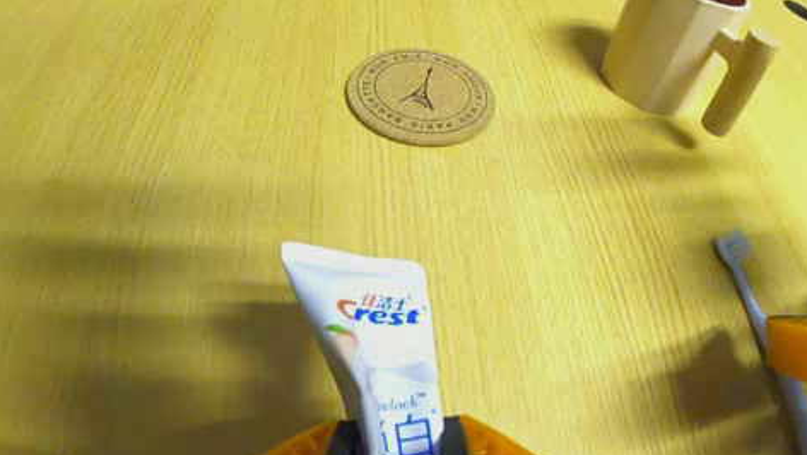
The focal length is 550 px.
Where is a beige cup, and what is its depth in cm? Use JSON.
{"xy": [683, 19], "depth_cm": 29.1}
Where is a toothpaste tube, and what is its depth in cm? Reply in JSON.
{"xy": [363, 293], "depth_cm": 13.8}
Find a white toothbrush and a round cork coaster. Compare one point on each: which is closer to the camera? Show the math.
White toothbrush: pixel (736, 247), depth ≈ 27.1 cm
Round cork coaster: pixel (416, 93), depth ≈ 32.4 cm
Comparison: 27.1 < 32.4
Closer to the camera: white toothbrush
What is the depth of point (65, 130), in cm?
27.7
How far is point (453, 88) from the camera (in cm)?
33.3
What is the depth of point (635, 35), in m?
0.326
